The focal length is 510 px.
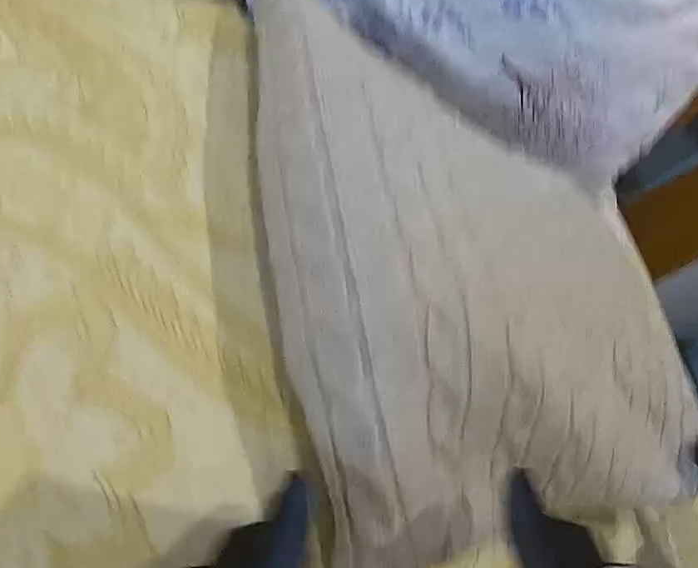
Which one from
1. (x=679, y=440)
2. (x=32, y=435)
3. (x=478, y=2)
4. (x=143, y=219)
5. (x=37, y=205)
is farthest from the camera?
(x=478, y=2)

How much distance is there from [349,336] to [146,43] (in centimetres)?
15.5

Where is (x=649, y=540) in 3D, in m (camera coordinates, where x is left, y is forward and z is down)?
(-0.197, 0.263, 0.165)

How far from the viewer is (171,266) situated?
0.487ft

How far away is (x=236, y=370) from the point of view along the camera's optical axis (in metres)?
0.145

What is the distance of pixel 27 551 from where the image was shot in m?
0.084

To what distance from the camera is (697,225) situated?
138.7 cm

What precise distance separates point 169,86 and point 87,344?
11.3 cm

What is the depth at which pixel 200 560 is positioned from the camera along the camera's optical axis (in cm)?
10.8

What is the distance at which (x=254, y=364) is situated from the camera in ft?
0.491

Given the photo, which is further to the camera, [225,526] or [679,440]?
[679,440]

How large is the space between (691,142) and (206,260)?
1.682m

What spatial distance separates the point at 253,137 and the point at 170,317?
0.092 metres

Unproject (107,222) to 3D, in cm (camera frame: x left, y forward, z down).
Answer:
(7.2, 14.1, -2.0)

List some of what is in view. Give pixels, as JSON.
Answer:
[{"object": "beige knit garment", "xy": [437, 314]}]

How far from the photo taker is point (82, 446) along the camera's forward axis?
0.348 ft

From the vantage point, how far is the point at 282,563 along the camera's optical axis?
0.274 ft

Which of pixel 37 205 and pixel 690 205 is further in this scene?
pixel 690 205
